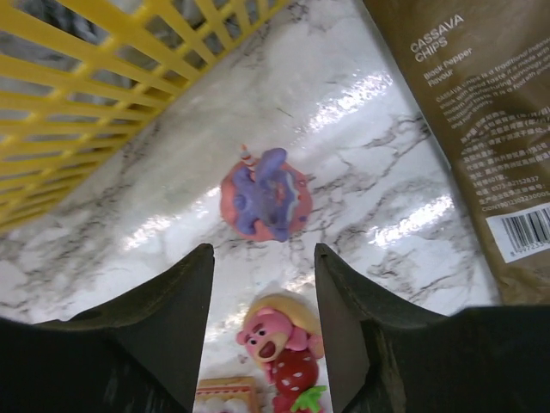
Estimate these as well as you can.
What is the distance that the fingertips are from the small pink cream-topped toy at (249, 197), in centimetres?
Roughly 5.9 cm

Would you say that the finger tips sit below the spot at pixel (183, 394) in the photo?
No

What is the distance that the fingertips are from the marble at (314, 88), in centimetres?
Roughly 13.5 cm

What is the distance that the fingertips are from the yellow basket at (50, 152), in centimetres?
Roughly 12.4 cm

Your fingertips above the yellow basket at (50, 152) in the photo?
No

